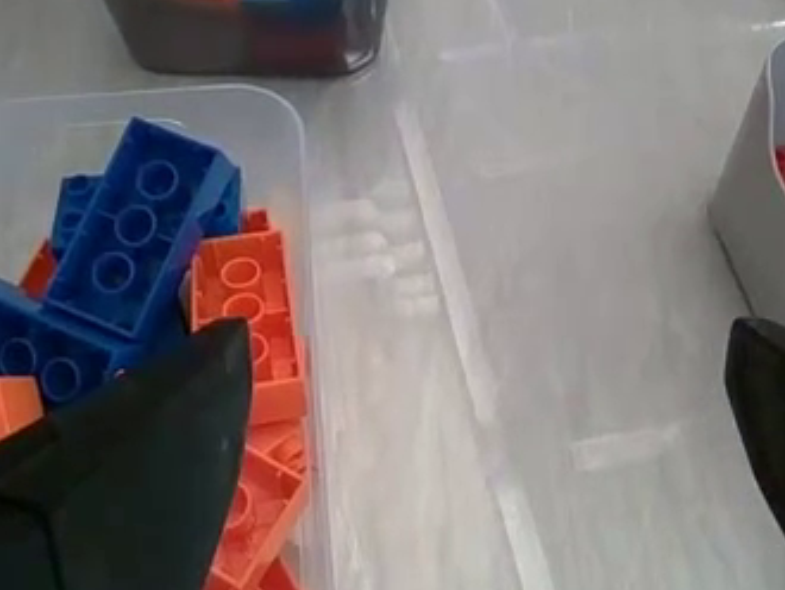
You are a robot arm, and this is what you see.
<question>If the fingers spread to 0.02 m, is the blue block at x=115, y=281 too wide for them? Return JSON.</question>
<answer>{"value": true}</answer>
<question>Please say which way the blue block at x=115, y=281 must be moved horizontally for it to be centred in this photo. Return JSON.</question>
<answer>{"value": "right"}</answer>
